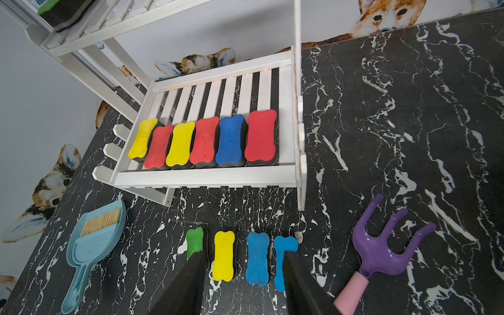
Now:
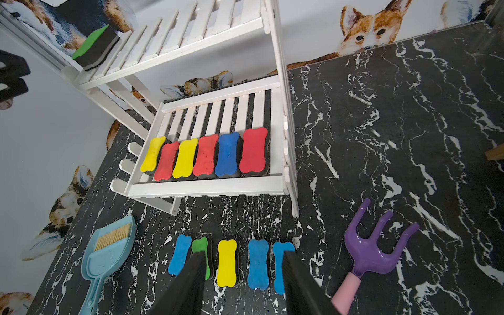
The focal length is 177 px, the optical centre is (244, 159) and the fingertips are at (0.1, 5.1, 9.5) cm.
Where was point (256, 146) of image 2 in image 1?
[264, 131]
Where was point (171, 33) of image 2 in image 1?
out of view
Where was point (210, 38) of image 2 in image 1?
out of view
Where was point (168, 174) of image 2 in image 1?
[161, 161]
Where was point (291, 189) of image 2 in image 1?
[302, 181]
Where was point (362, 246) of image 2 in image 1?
[370, 245]
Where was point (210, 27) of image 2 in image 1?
out of view
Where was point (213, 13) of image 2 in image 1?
out of view
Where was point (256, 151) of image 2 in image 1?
[264, 137]
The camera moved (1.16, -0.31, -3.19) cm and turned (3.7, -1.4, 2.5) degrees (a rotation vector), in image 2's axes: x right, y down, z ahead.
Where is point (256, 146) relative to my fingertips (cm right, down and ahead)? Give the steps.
Match in image 1: (264, 131)
Lens distortion: small
Corrected for the turn = (264, 131) rotated by (-3.7, 1.4, -2.5) degrees = (267, 142)
Disparity in x = 267 − 256 = 11 px
Pixels from centre = 267 − 244 = 23 px
Depth = (focal length × move right − pixels from centre × move ahead) / disparity = (177 × 1.16 − 23 × (-3.19)) / 11 = (205.32 − (-73.37)) / 11 = 278.69 / 11 = 25.3 cm
Right of the camera ≈ 1.8 cm
Down from the camera ≈ -1.7 cm
Offset = (right, down, depth) − fingertips = (1.8, -1.7, 25.3) − (0.1, 5.1, 9.5) = (1.7, -6.8, 15.8) cm
Between the fingers? no
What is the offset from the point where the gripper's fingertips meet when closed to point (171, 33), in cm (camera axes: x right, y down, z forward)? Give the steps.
Match in image 1: out of view, so can't triangulate
Estimated depth ≈ 22.9 cm
Right of the camera ≈ -9.4 cm
Down from the camera ≈ -15.3 cm
Offset = (right, down, depth) − fingertips = (-9.4, -15.3, 22.9) − (0.1, 5.1, 9.5) = (-9.5, -20.4, 13.4) cm
Between the fingers? no
